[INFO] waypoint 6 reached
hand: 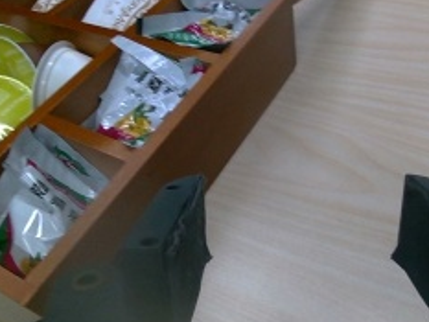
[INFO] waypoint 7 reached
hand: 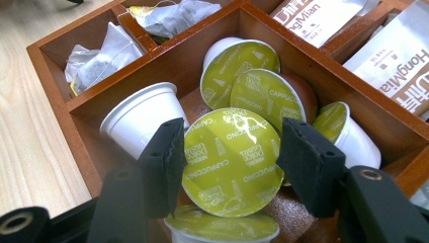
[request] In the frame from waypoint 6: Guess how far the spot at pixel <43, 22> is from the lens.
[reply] Its depth is about 10.1 inches.
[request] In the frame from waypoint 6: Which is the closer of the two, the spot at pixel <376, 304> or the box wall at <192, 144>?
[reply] The spot at pixel <376, 304> is nearer.
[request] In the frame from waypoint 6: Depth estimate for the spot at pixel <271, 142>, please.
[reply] About 9.1 inches from the camera.
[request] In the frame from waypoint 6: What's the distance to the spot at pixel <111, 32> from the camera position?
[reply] 9.1 inches.
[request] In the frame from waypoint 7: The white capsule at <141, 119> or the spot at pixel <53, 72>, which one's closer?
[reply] That's the white capsule at <141, 119>.
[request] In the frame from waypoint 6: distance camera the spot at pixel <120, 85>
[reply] Maybe 8.5 inches.
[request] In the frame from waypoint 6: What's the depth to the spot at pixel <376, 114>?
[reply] Approximately 8.9 inches.
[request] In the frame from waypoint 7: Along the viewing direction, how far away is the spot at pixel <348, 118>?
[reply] I'd estimate 3.8 inches.
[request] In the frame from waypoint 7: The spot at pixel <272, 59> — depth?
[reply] Somewhere near 5.4 inches.
